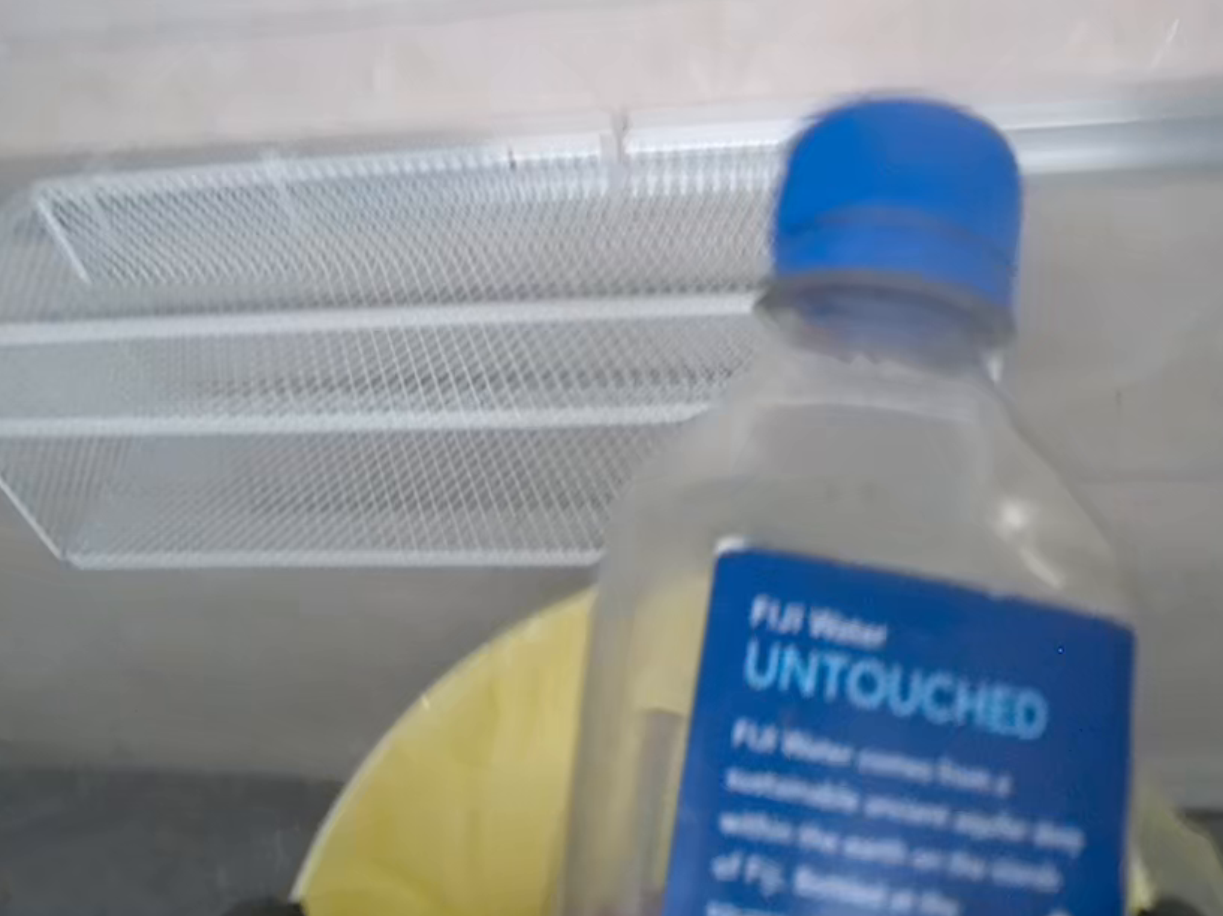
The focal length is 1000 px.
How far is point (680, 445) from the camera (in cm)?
10.6
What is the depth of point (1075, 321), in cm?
48.3
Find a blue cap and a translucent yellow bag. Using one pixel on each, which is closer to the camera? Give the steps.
Blue cap: pixel (862, 201), depth ≈ 11.3 cm
Translucent yellow bag: pixel (424, 880), depth ≈ 38.1 cm
Comparison: 11.3 < 38.1
Answer: blue cap
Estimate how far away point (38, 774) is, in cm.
73.9
